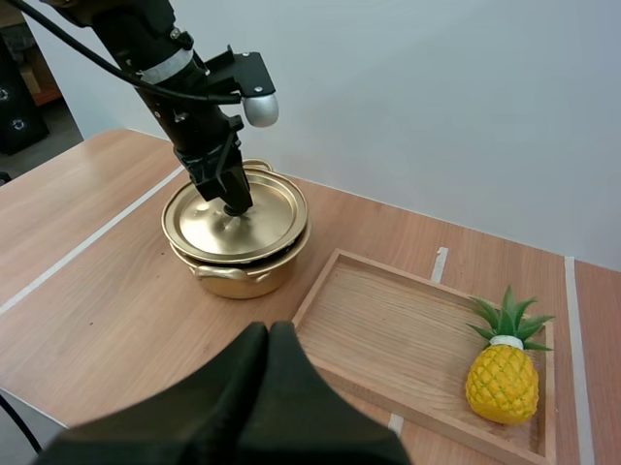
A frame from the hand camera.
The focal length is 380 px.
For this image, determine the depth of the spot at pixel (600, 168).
The camera is 17.1 in from the spot at pixel (600, 168).

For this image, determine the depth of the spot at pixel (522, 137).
The camera is 17.7 in from the spot at pixel (522, 137).

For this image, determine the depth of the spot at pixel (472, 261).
The camera is 20.2 in from the spot at pixel (472, 261).

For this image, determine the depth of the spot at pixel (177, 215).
The camera is 17.2 in from the spot at pixel (177, 215).

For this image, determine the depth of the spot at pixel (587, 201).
The camera is 18.3 in from the spot at pixel (587, 201).

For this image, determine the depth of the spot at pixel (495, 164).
The camera is 19.1 in from the spot at pixel (495, 164).

